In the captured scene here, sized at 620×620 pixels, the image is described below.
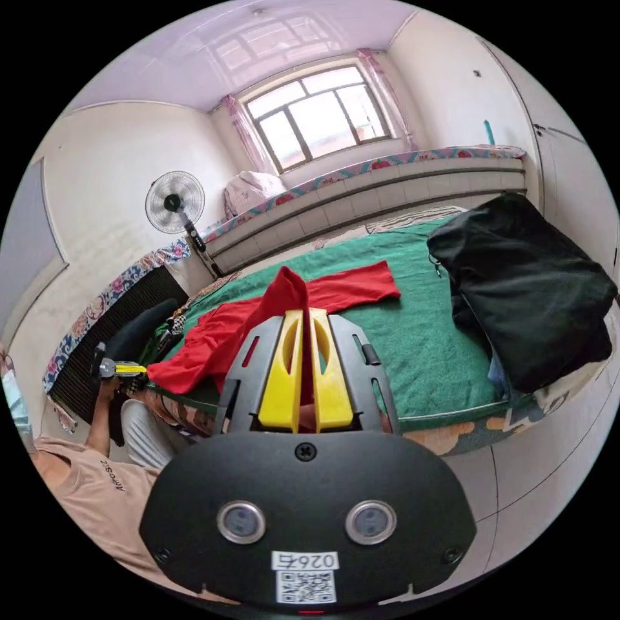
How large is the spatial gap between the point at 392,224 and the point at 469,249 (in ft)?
2.53

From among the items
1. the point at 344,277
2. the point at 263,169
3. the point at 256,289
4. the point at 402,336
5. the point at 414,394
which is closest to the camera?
the point at 414,394

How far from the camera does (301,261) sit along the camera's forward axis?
1.00m

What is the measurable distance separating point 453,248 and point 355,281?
34.8 cm

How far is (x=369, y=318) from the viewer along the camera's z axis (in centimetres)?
50.2

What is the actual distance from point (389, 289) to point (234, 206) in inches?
124.12

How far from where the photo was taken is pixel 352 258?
819 millimetres

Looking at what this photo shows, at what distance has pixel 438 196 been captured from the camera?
4.468 feet

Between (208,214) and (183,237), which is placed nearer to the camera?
(183,237)

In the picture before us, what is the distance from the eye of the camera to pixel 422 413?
0.884 ft

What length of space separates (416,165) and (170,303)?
233.7 cm

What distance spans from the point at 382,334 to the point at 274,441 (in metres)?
0.44

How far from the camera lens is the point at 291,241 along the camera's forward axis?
188.3 centimetres

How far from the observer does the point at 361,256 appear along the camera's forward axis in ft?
2.63

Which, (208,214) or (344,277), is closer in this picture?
(344,277)

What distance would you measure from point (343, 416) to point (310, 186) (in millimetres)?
1892

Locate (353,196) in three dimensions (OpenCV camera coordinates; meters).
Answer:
(0.391, -1.131, 1.514)

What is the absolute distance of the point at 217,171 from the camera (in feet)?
8.29

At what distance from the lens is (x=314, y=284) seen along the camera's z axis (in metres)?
0.75

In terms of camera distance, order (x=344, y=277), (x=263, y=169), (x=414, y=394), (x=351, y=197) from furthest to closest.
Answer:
(x=263, y=169)
(x=351, y=197)
(x=344, y=277)
(x=414, y=394)

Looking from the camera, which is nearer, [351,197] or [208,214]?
[351,197]

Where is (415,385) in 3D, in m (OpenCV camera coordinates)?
(0.205, 0.144, 0.313)

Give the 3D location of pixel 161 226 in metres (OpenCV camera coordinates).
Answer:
(-1.375, -0.790, 1.191)
